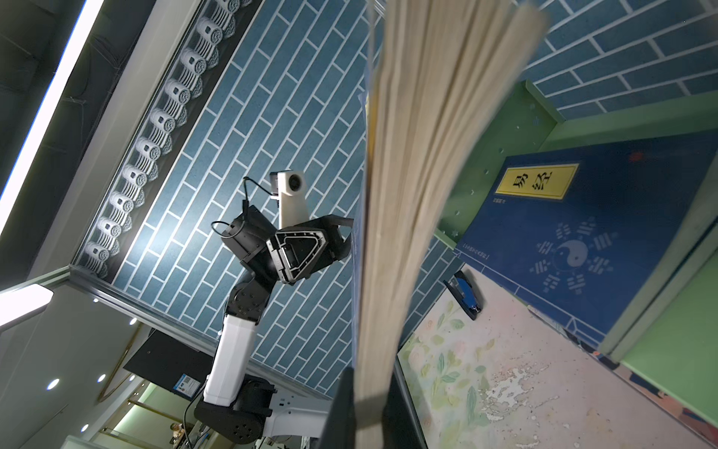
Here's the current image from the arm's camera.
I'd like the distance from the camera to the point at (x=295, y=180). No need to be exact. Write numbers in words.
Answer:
Thirty-five centimetres
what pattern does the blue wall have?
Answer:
It has a brick-style tile pattern with pale grout lines.
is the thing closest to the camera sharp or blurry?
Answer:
blurry, especially toward the top
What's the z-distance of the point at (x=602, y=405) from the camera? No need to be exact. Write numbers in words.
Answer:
Thirty-six centimetres
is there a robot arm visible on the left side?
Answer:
Yes, a black and white robot arm is visible on the left.
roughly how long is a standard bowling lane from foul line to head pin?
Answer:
It's 60 feet, or about 18.3 metres.
